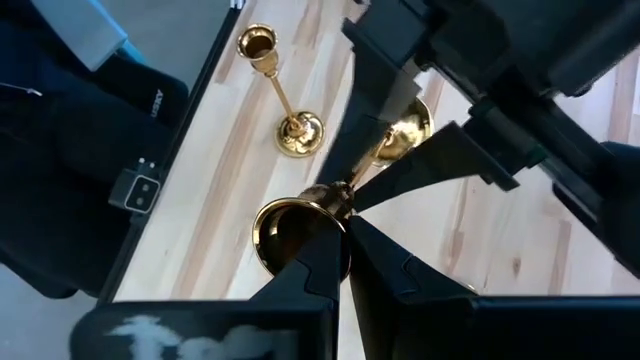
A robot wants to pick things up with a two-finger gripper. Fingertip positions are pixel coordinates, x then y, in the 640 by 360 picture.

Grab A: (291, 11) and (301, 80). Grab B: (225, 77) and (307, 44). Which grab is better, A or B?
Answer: B

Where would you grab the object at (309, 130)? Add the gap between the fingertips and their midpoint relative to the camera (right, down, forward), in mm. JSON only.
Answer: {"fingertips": [[238, 75], [294, 49]], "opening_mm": 54, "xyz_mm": [-45, -100, 281]}

